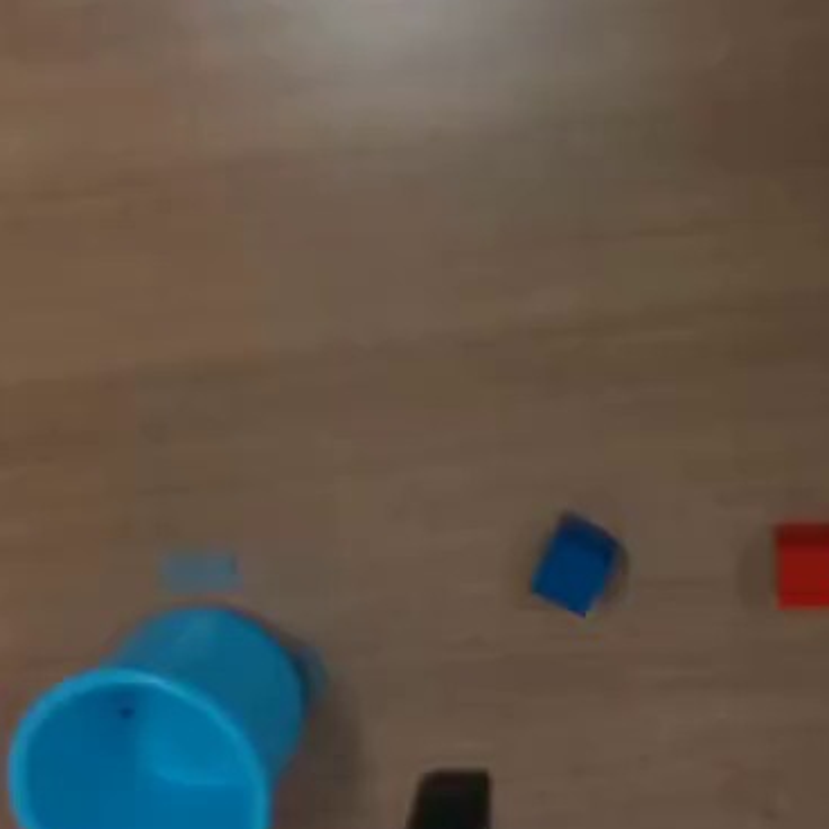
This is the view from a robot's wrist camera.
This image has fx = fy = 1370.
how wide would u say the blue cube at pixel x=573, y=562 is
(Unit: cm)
Around 3.0 centimetres

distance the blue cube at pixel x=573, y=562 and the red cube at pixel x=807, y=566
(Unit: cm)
Around 9.0 centimetres

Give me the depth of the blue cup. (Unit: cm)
Around 58.1 centimetres

